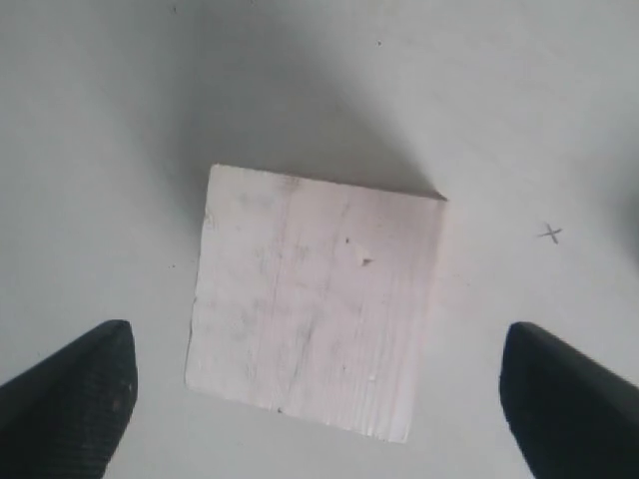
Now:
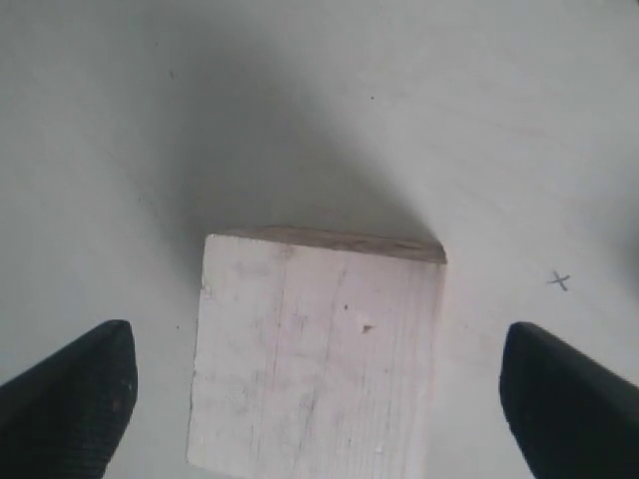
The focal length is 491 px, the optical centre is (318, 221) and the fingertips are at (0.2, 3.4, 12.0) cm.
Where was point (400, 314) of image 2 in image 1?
[399, 249]
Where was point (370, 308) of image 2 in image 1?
[371, 242]
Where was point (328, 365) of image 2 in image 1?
[327, 295]
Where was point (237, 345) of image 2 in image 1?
[239, 273]
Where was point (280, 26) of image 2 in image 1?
out of view
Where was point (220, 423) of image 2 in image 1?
[218, 348]
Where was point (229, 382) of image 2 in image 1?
[229, 309]
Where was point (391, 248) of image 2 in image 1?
[394, 188]
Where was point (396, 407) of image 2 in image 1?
[393, 335]
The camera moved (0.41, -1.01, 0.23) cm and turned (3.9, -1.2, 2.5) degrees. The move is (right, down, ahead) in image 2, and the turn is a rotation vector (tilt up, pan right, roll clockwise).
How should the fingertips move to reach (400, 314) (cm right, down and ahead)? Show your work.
Same point in image 1: (399, 249)
Lens distortion: small
With the camera's turn undone = (399, 249) rotated by (-3.9, 1.2, -2.5) degrees = (412, 279)
Shift in y = 279 − 314 = -35 px
Pixels from centre = 279 − 221 = 58 px
Depth = (focal length × move down − pixels from centre × move ahead) / shift = (491 × (-1.01) − 58 × 0.23) / (-35) = (-495.91 − 13.34) / (-35) = -509.25 / (-35) = 14.6 cm
Right of the camera = (x − centre x) × depth / focal length = (400 − 318) × 14.6 / 491 = 2.4 cm
Down from the camera = (y − centre y) × depth / focal length = (314 − 221) × 14.6 / 491 = 2.8 cm
From the fingertips = (right, down, depth) − fingertips = (2.4, 2.8, 14.6) − (0.2, 3.4, 12.0) = (2.2, -0.6, 2.6) cm
Between the fingers? no
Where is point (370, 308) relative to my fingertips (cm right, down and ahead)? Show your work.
Same point in image 1: (371, 242)
Lens distortion: small
With the camera's turn undone = (371, 242) rotated by (-3.9, 1.2, -2.5) degrees = (383, 273)
Shift in y = 273 − 308 = -35 px
Pixels from centre = 273 − 221 = 52 px
Depth = (focal length × move down − pixels from centre × move ahead) / shift = (491 × (-1.01) − 52 × 0.23) / (-35) = (-495.91 − 11.96) / (-35) = -507.87 / (-35) = 14.5 cm
Right of the camera = (x − centre x) × depth / focal length = (370 − 318) × 14.5 / 491 = 1.5 cm
Down from the camera = (y − centre y) × depth / focal length = (308 − 221) × 14.5 / 491 = 2.6 cm
From the fingertips = (right, down, depth) − fingertips = (1.5, 2.6, 14.5) − (0.2, 3.4, 12.0) = (1.3, -0.8, 2.5) cm
Between the fingers? no
